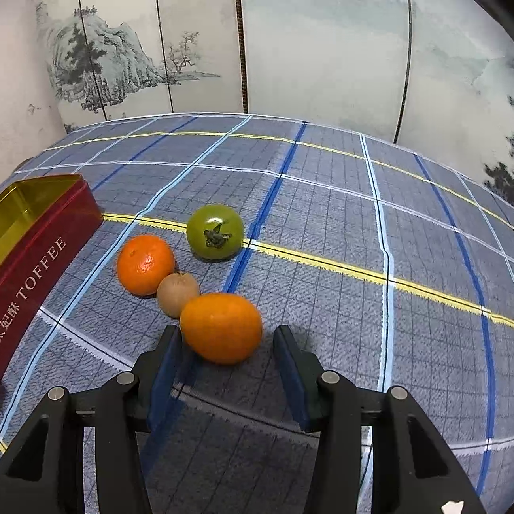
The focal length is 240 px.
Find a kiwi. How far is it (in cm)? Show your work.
Pixel: (178, 293)
Endpoints: (161, 310), (191, 275)
Apparent span = √((191 − 161)² + (310 − 275)²) = 46 px
Real span ≈ 2.5 cm
Distance from the camera = focal length × real span / apparent span = 240 × 2.5 / 46 = 13.0 cm
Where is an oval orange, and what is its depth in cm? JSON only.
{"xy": [221, 327], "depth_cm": 10.1}
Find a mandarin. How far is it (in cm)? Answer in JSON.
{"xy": [145, 264], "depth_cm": 13.3}
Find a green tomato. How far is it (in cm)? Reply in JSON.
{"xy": [215, 230], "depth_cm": 14.4}
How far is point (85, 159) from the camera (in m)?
0.34
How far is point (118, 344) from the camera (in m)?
0.13
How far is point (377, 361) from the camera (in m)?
0.11
